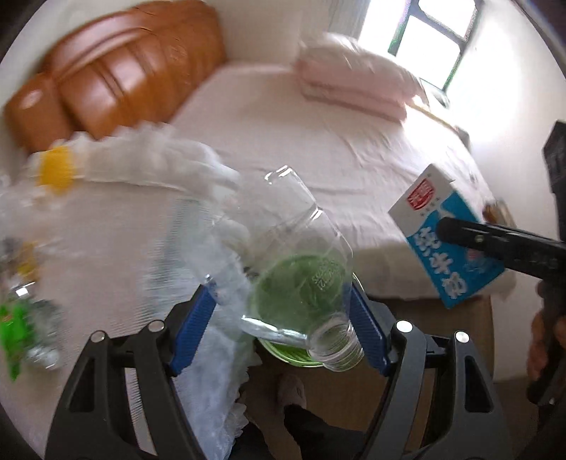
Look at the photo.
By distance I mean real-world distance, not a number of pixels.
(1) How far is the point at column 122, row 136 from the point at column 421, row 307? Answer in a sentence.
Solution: The point at column 122, row 136 and the point at column 421, row 307 are 137.5 cm apart.
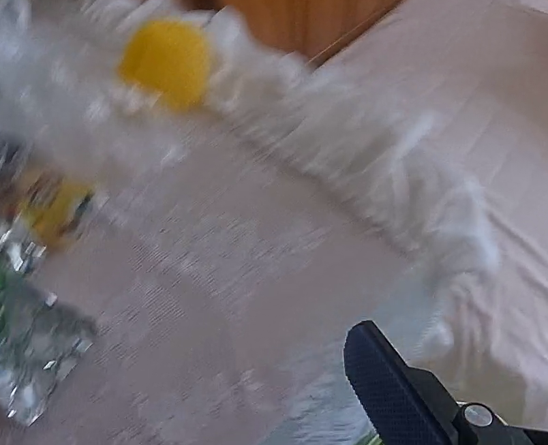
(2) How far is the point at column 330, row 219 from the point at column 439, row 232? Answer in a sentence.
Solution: The point at column 330, row 219 and the point at column 439, row 232 are 7.4 cm apart.
